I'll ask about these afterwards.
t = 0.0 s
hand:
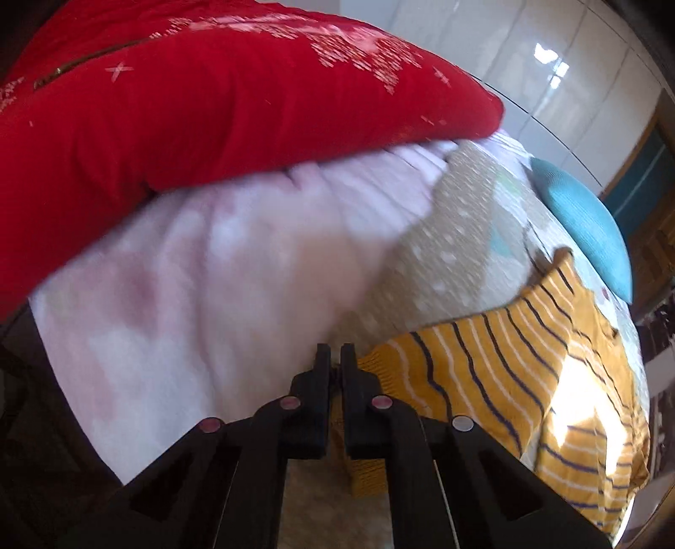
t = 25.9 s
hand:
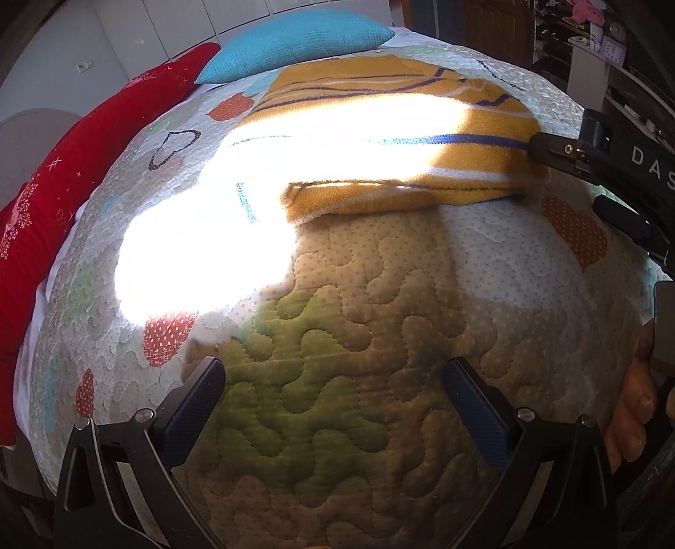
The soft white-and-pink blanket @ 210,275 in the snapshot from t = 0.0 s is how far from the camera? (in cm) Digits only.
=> 14.4
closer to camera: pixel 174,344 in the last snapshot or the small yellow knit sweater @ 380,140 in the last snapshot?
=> small yellow knit sweater @ 380,140 in the last snapshot
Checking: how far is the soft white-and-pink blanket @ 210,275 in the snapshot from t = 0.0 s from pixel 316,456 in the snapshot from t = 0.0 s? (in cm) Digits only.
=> 12.0
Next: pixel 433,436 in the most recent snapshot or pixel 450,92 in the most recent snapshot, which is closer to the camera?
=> pixel 433,436 in the most recent snapshot
